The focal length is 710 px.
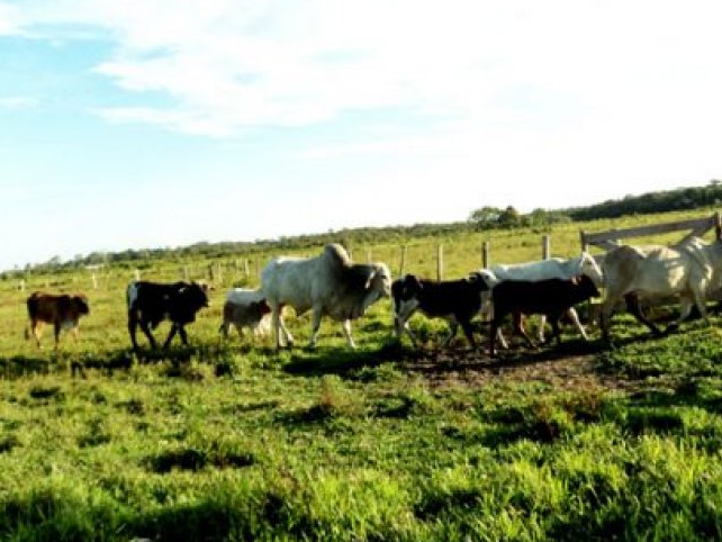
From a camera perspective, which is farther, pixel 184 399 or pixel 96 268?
pixel 96 268

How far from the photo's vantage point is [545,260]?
15.6 m

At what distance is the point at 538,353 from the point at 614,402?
4.51 metres

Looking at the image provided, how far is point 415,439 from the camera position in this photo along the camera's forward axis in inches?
287

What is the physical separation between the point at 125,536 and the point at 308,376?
7241 mm

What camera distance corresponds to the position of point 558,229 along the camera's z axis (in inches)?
2251

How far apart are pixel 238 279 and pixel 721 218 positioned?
87.7 feet

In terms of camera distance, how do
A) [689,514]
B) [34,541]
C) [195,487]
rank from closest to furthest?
[689,514] → [34,541] → [195,487]

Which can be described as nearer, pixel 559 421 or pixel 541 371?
pixel 559 421

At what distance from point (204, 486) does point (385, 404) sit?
3744mm

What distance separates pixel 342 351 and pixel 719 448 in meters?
8.89

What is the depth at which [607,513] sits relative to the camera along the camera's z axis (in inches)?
161

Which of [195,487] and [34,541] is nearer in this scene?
[34,541]

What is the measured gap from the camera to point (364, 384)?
36.1ft

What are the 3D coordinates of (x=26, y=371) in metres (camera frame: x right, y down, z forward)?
(-6.35, 1.91, 13.50)

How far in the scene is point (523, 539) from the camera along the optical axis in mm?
3892

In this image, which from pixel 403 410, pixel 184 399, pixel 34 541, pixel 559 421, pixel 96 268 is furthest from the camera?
pixel 96 268

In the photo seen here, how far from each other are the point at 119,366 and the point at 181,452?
24.3ft

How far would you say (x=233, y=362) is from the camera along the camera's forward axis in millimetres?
12634

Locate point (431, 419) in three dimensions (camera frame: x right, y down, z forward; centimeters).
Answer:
(79, 168, 804)

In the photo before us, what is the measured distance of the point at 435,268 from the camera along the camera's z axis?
32282 mm

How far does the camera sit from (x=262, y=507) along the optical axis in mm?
4763

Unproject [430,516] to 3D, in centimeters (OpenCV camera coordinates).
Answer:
(44, 155, 452)
